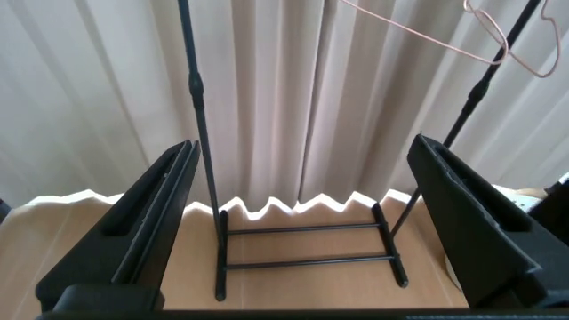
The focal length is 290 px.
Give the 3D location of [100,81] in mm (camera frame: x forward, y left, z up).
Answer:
(930, 587, 253)

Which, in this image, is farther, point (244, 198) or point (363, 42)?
point (244, 198)

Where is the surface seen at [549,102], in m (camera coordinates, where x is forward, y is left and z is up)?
(1.128, -1.047, 0.223)

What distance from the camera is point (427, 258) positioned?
1316 mm

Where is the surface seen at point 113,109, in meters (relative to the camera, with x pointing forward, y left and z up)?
(1.014, 0.592, 0.175)

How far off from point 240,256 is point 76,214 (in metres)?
0.839

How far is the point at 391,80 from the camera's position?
40.55 inches

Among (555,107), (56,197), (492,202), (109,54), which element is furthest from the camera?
(56,197)

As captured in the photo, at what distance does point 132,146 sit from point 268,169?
0.554 m

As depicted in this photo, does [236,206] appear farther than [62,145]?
Yes

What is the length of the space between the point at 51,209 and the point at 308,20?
58.52 inches

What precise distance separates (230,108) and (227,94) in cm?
5.9

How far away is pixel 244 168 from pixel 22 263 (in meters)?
1.014

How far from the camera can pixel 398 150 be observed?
1.229m

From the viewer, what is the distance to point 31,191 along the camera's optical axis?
134.6cm

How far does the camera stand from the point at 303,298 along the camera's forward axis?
1.166 meters

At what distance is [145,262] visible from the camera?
12.3 centimetres

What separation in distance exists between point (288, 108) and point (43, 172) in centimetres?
111.3

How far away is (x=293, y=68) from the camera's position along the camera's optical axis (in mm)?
933

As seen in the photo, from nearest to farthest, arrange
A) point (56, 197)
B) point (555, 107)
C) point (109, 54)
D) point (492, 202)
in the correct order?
point (492, 202), point (109, 54), point (555, 107), point (56, 197)

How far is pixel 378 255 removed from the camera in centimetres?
130.8

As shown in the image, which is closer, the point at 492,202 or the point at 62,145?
the point at 492,202

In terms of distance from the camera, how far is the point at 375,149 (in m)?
1.281
